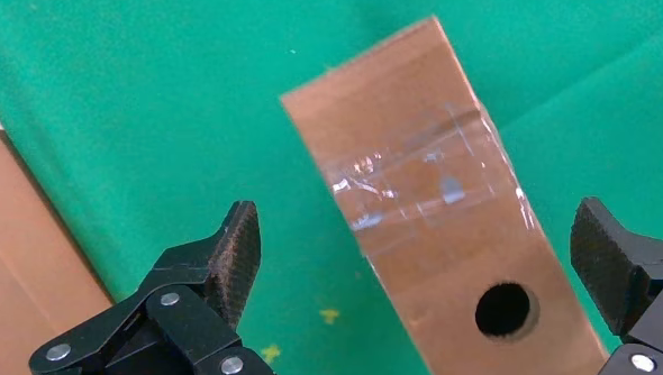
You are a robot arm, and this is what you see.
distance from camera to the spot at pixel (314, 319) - 39.4 cm
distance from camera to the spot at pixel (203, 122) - 36.9 cm
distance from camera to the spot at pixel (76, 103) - 37.4 cm
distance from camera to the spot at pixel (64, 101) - 37.5 cm
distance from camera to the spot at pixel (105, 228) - 39.2 cm
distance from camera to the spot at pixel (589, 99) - 35.0 cm
